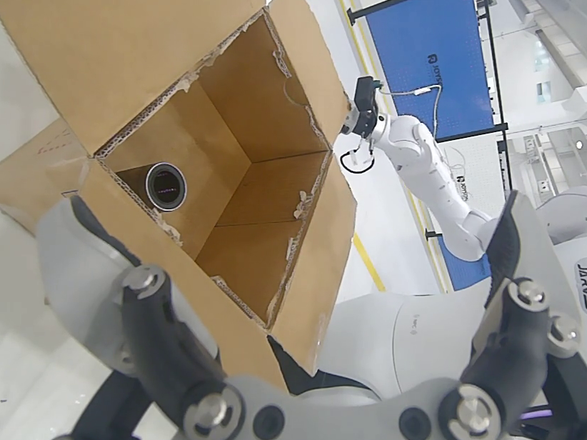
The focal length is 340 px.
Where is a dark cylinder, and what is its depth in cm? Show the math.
Pixel: (159, 185)
Edge pixels: (142, 166), (180, 205)
Size in pixels = √((180 - 142)² + (205 - 166)²) = 54 px
Physical size ≈ 5.3 cm
Depth = focal length × physical size / size in pixels = 340 × 5.3 / 54 = 33.4 cm
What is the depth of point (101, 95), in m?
0.201
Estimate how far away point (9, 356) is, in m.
0.262
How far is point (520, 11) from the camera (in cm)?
633.2
